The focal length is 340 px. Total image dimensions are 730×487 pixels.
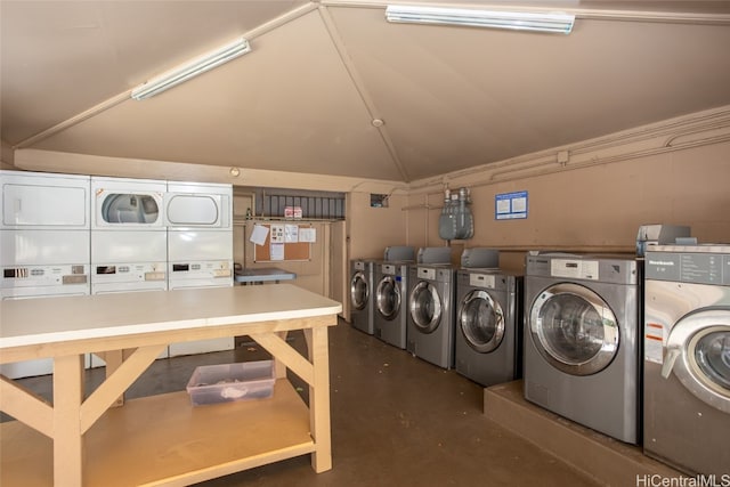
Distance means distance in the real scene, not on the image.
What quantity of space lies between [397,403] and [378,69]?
267 centimetres

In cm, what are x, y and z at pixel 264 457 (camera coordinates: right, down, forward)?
(-51, 107, 171)

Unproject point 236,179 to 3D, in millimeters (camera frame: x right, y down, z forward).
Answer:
(-1675, -834, 4465)

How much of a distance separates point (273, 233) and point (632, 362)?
4581 mm

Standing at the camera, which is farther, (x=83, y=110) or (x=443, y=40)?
(x=83, y=110)

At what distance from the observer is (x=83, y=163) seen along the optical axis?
149 inches

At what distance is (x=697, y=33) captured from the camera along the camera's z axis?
1.92 metres

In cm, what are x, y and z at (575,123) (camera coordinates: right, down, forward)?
(180, -102, 292)

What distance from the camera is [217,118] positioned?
3.32 m

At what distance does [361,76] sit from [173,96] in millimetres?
1629

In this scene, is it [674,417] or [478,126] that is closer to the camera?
[674,417]

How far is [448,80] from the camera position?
272 cm

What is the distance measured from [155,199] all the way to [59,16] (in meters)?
2.05

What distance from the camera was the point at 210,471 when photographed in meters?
1.61

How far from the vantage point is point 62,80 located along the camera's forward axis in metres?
2.49

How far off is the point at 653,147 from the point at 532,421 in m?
2.33

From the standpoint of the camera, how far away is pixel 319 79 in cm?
287

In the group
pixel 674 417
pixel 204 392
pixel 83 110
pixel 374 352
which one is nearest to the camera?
pixel 674 417

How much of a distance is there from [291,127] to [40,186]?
2.41 metres

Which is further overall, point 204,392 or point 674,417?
point 204,392

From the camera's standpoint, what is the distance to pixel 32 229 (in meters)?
3.21

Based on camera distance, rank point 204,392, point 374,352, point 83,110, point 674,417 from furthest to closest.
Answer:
point 374,352
point 83,110
point 204,392
point 674,417

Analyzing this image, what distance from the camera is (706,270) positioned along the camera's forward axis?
1551 mm
